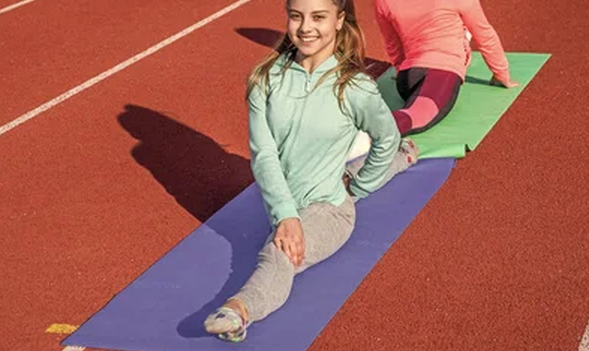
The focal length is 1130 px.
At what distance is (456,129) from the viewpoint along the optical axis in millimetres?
7247

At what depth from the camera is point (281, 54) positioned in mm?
5597

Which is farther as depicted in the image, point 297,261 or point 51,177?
point 51,177

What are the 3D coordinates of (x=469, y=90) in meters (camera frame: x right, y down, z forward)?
(1.24, -0.60, 7.97)

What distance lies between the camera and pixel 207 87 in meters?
8.66

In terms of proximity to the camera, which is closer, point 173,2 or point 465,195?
point 465,195

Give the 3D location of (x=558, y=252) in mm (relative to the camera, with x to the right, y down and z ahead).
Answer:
(1322, 387, 5650)

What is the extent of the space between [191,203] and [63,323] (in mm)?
1470

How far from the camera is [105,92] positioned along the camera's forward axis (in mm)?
8742

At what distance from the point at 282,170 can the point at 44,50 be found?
16.3 feet

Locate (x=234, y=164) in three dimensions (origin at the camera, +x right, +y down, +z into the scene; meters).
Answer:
(-0.38, -0.07, 7.16)

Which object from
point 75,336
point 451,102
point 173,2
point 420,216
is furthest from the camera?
point 173,2

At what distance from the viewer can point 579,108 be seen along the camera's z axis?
25.0 feet

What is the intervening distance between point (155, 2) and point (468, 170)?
211 inches

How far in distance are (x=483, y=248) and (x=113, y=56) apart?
478 cm

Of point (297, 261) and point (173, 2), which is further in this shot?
point (173, 2)

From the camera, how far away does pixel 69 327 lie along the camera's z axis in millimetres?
5301

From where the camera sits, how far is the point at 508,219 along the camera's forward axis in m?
6.06

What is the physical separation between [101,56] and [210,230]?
395 centimetres

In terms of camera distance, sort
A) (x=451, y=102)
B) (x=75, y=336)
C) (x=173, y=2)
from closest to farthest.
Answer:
1. (x=75, y=336)
2. (x=451, y=102)
3. (x=173, y=2)

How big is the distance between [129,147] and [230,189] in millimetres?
1088

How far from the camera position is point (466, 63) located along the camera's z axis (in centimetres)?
786

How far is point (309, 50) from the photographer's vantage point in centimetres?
541
